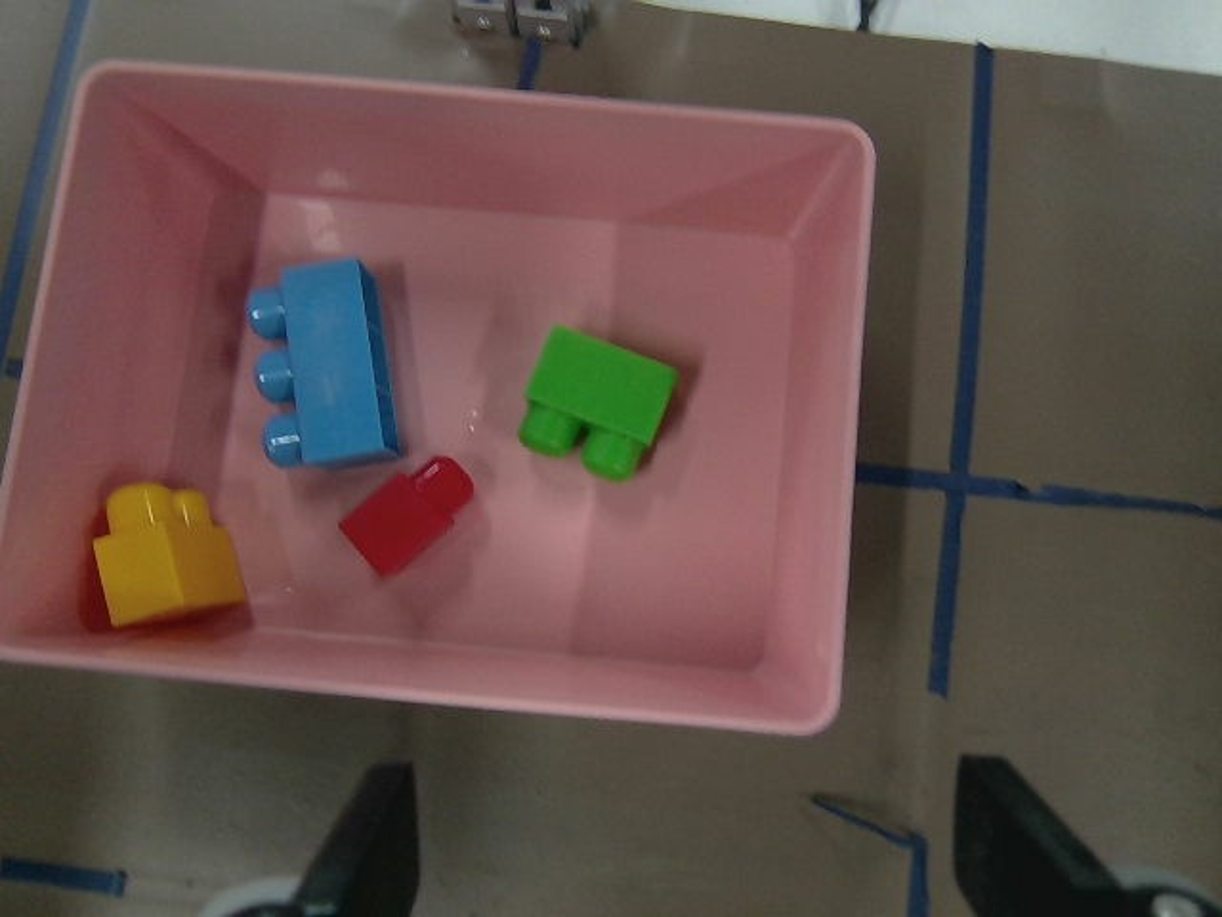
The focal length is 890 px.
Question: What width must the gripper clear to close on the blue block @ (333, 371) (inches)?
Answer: Approx. 2.4 in.

